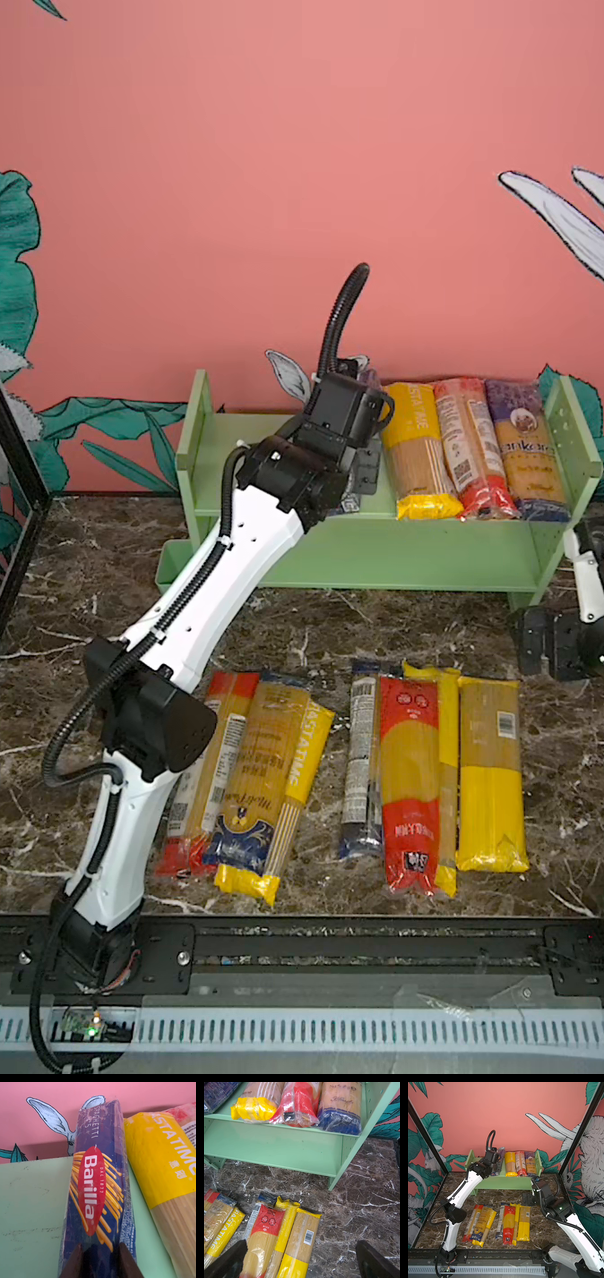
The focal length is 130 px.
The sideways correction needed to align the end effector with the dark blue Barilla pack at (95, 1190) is 0.3 centimetres left.
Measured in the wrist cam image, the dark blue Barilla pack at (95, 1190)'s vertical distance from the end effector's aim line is 3.4 centimetres up.
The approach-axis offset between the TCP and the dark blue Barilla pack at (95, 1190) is 2.7 centimetres.
